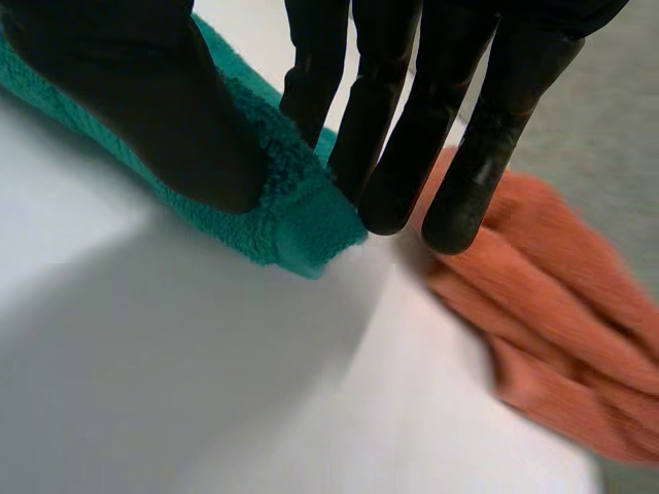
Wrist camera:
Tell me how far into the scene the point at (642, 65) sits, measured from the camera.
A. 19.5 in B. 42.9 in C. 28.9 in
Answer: A
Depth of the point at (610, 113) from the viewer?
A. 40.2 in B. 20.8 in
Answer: B
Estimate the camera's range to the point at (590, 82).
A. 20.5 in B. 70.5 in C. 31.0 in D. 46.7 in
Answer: A
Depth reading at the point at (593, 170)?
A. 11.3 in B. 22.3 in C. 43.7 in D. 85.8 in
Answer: B
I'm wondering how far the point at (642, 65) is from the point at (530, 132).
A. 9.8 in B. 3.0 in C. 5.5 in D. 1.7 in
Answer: C
